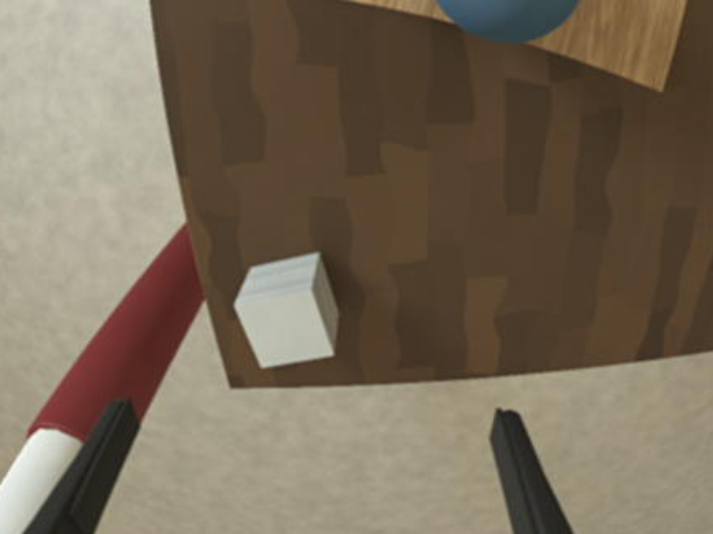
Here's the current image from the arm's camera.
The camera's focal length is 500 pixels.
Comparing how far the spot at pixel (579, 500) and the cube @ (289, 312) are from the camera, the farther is the spot at pixel (579, 500).
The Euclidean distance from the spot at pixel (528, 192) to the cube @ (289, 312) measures 146 mm.
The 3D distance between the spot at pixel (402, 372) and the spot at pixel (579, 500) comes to 1881 mm.
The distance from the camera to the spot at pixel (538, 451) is 1588 mm.
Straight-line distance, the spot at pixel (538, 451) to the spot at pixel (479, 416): 309 mm.
